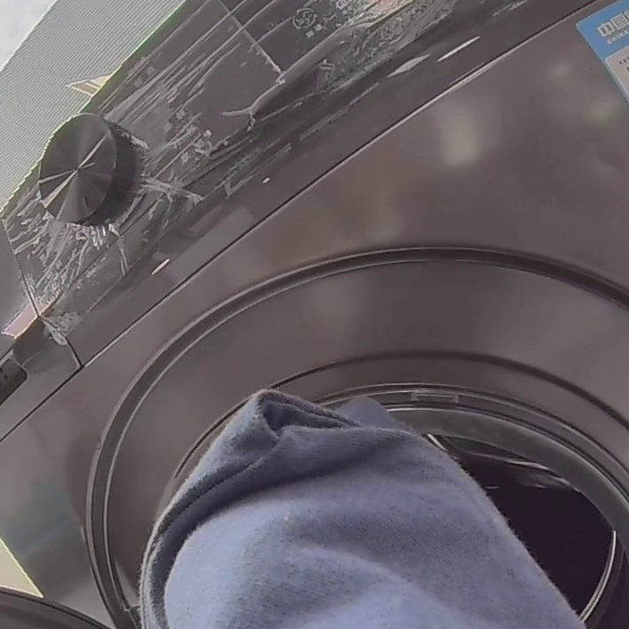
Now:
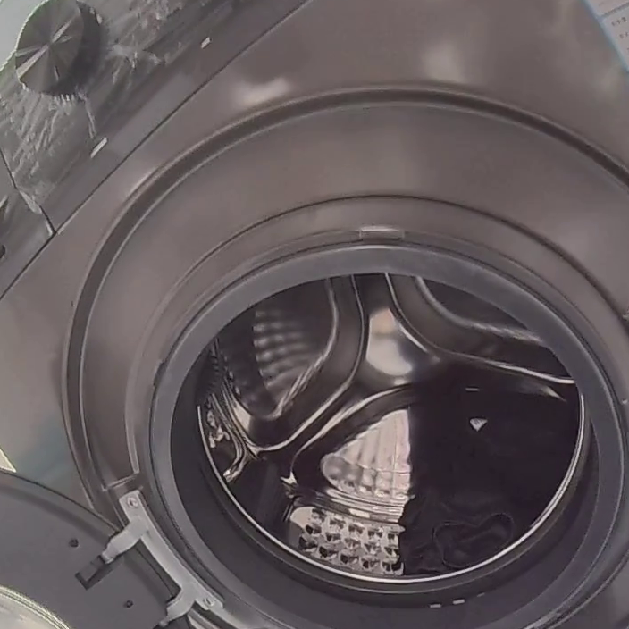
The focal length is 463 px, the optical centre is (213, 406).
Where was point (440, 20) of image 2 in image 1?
[502, 174]
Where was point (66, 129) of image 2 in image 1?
[96, 264]
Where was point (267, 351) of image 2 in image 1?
hidden
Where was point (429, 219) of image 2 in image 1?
[477, 379]
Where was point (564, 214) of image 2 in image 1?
[612, 375]
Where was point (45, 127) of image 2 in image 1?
[72, 258]
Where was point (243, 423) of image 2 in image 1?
hidden
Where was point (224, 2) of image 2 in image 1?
[271, 141]
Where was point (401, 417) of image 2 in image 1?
hidden
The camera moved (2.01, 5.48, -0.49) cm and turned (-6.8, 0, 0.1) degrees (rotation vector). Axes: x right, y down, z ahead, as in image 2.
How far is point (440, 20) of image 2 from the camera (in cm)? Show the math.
Same point in image 1: (502, 174)
Lens distortion: too large to triangulate
Depth by eye ≈ 15.4 cm
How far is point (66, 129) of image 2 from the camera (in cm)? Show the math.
Same point in image 1: (96, 264)
Lens distortion: too large to triangulate
Depth by eye ≈ 24.0 cm
